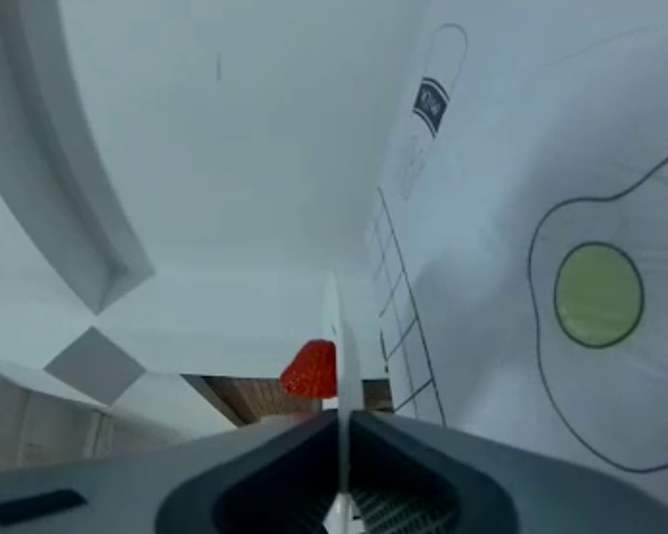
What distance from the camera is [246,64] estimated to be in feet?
1.318

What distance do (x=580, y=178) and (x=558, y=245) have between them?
3.5cm

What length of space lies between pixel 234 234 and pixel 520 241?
65.6cm

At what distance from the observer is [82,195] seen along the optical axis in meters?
0.566

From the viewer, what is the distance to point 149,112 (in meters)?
0.445

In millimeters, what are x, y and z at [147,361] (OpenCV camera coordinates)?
(-654, 331, 911)

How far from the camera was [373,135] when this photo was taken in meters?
0.513

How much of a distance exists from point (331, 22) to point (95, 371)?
1.109m

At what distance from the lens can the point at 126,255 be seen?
739 millimetres

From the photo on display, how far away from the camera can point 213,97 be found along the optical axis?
0.439m

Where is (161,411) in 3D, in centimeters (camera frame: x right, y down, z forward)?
(-129.1, 107.4, 188.7)

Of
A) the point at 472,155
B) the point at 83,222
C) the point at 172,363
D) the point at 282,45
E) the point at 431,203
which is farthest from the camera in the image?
the point at 172,363

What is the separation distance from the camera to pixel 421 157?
0.974 ft

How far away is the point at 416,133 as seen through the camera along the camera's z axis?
31.2cm

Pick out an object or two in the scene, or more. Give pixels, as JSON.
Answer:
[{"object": "knife", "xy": [336, 334]}]

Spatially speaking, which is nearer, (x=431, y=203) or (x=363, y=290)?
(x=431, y=203)

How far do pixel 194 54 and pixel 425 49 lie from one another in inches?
13.86

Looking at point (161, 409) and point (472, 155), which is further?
point (161, 409)
